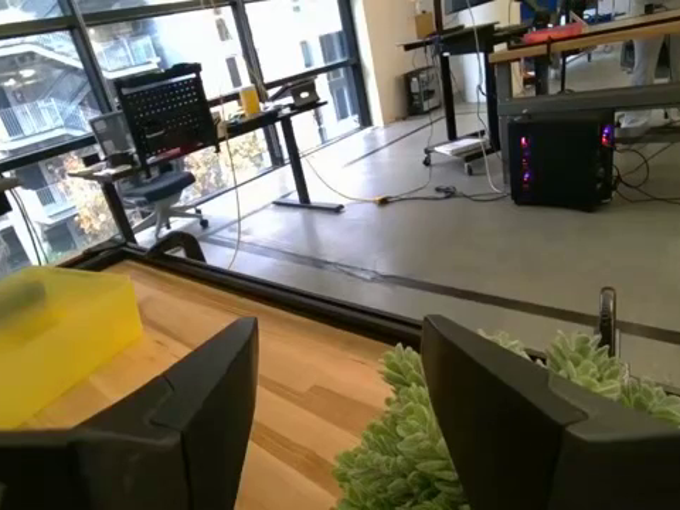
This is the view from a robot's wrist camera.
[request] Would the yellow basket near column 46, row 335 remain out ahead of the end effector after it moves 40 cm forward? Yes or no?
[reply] No
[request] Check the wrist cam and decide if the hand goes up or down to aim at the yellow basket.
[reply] Down
